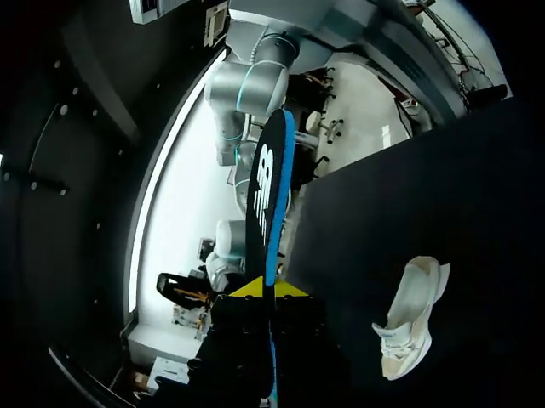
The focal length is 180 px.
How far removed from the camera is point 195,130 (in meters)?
3.127

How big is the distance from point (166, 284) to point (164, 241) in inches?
40.31

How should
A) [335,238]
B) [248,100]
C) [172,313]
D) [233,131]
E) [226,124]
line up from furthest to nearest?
[172,313] → [335,238] → [233,131] → [226,124] → [248,100]

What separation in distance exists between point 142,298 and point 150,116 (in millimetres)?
3559

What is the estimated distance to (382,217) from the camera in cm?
45.6

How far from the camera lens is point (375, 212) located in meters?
0.486

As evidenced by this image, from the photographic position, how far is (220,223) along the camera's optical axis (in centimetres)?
49.7

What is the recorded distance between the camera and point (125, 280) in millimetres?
2147

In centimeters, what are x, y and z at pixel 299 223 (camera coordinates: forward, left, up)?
(100.8, -15.9, -8.2)

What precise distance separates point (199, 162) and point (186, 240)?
142.8cm

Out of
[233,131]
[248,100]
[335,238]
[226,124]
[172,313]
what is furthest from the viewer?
[172,313]

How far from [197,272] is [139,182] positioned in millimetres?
1832

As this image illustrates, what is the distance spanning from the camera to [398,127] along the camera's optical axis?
4.033ft

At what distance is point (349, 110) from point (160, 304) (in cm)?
464.8

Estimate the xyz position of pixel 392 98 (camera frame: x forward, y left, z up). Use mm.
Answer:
(1315, -1283, 1173)

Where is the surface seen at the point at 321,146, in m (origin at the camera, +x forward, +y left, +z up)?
(2.794, -0.837, 1.033)

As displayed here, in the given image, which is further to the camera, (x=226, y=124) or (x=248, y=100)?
(x=226, y=124)

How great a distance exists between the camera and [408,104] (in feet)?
2.324

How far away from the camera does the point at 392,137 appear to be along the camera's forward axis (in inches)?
51.14

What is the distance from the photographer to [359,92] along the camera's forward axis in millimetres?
1927

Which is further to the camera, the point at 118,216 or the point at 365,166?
the point at 118,216

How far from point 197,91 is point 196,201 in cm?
232.5

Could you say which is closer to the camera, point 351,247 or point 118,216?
point 351,247
